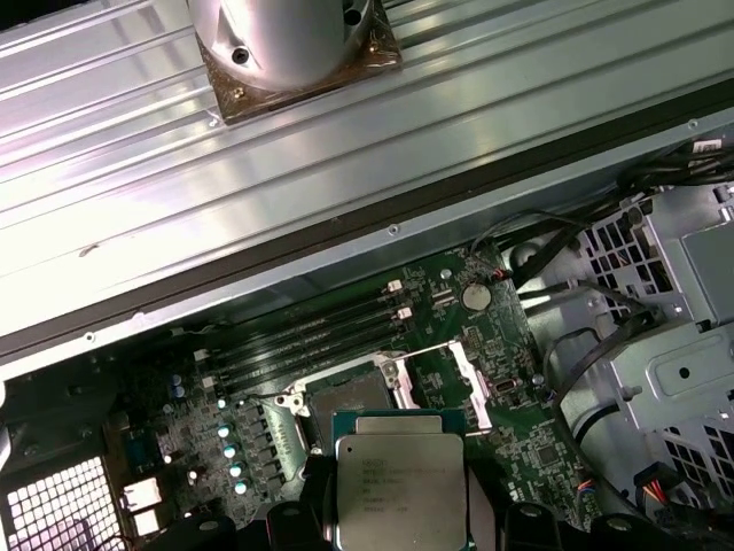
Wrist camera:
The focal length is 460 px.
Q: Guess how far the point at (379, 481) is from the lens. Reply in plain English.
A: 14.4 cm, roughly.
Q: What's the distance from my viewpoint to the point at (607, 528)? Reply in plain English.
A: I'd estimate 10.0 cm.
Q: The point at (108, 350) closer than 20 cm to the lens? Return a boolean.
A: False
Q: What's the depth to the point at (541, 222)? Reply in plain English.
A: About 35.5 cm from the camera.
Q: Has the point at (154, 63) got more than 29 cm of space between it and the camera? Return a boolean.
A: True
